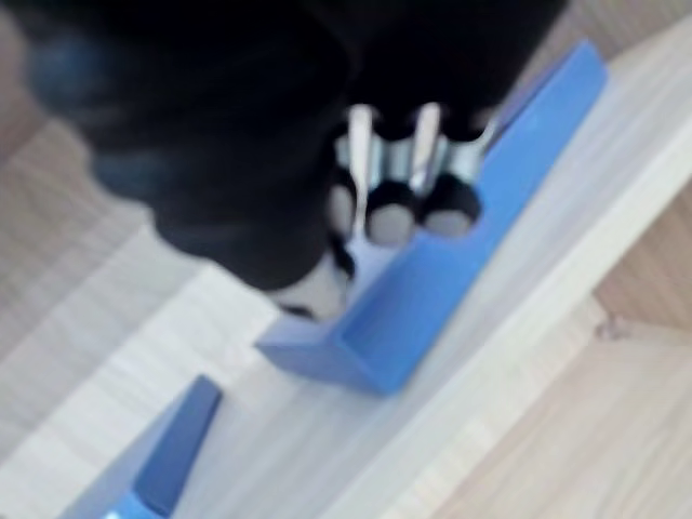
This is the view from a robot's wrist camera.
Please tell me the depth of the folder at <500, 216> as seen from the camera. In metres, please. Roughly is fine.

I'd estimate 0.16 m.

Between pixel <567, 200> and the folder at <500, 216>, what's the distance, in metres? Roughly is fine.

Roughly 0.03 m.

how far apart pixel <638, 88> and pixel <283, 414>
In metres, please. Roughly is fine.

Around 0.28 m, point to point.

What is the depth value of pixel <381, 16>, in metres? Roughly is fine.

It's about 0.06 m away.

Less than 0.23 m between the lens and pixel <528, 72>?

no

